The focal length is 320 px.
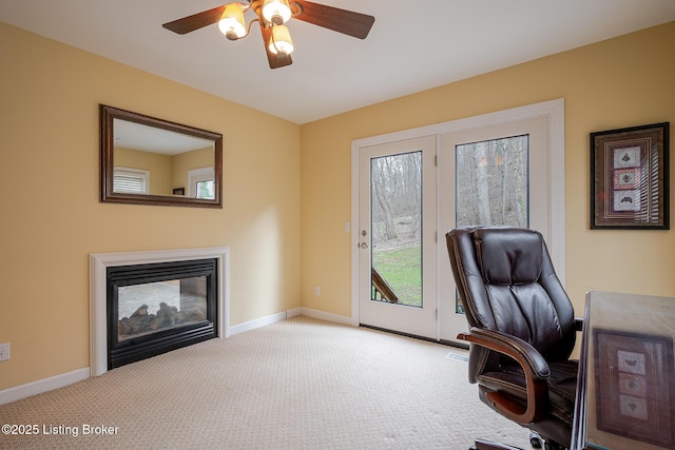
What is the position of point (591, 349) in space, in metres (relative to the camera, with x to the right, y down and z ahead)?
(0.80, 0.39, 1.01)

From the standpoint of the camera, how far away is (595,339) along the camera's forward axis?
1.08 metres

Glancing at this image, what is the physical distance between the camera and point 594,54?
238 cm

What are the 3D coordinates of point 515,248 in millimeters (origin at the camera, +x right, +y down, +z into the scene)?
(953, 124, 1714)

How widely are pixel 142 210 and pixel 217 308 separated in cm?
123

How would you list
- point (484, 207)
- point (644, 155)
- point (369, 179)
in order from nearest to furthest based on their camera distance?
1. point (644, 155)
2. point (484, 207)
3. point (369, 179)

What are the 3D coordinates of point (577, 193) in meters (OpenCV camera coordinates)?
(1.83, -0.24, 2.44)

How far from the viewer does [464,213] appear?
118 inches

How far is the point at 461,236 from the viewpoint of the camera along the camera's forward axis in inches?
63.9

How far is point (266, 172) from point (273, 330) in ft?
6.01

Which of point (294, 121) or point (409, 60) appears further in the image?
point (294, 121)

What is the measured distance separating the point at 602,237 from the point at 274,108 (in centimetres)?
330

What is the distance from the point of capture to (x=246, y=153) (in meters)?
3.61

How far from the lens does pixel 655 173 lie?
2143mm

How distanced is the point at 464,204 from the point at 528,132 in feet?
2.58

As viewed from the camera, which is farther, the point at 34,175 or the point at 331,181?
the point at 331,181

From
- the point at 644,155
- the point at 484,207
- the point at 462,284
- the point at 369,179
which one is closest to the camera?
the point at 462,284

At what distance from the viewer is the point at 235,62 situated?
2648 millimetres

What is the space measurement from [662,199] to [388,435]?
232 centimetres

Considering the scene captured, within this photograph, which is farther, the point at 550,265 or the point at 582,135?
the point at 582,135

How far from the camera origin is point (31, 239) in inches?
86.8

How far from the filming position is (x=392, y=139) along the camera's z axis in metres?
3.42

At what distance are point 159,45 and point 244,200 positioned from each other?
1.62 m
